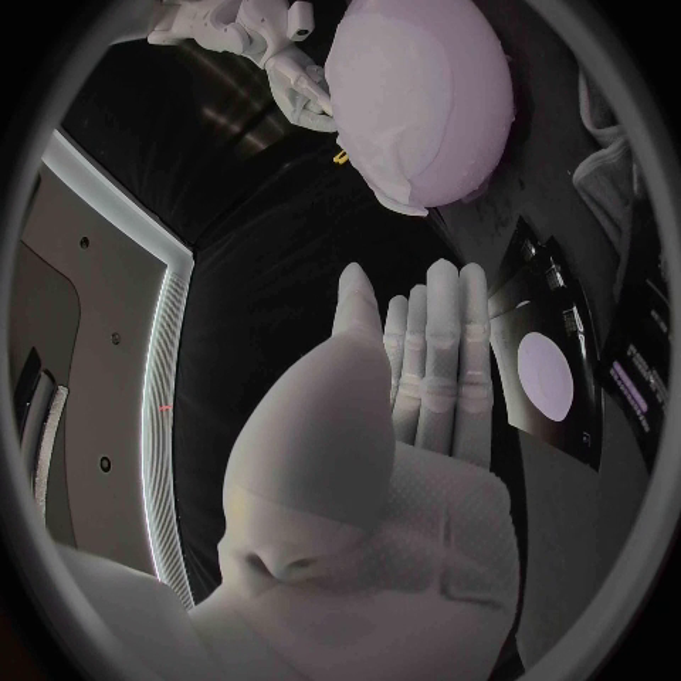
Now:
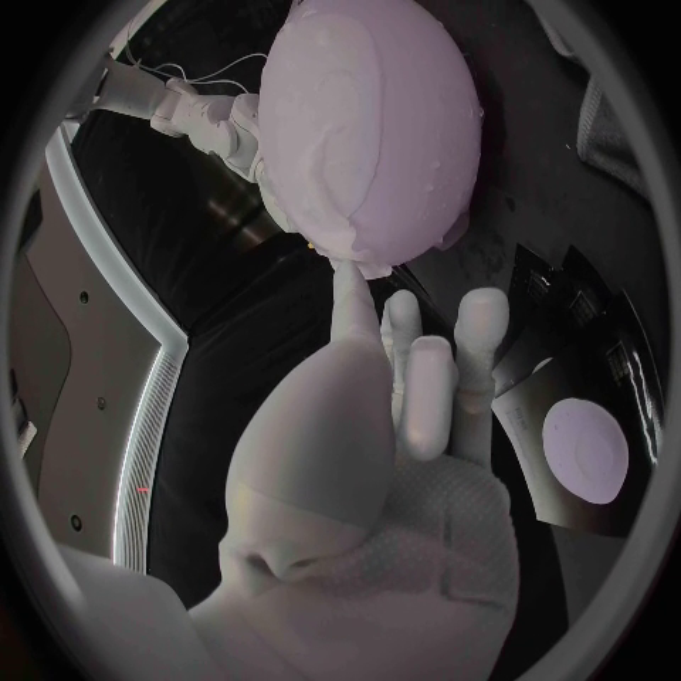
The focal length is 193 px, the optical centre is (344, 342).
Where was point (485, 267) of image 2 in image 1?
[495, 219]
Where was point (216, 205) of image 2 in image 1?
[215, 114]
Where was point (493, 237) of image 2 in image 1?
[504, 201]
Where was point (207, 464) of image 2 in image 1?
[226, 371]
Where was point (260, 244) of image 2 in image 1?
[264, 150]
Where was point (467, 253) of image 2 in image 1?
[482, 201]
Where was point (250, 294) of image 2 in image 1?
[256, 201]
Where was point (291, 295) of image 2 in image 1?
[301, 201]
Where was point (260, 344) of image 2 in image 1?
[271, 250]
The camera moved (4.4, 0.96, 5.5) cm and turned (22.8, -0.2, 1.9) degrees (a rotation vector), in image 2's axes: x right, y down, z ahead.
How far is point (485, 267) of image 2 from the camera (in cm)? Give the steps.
Same point in image 1: (495, 219)
Lens distortion: too large to triangulate
Estimated depth ≈ 15.8 cm
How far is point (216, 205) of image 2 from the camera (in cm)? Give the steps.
Same point in image 1: (215, 114)
Lens distortion: too large to triangulate
Estimated depth ≈ 86.4 cm
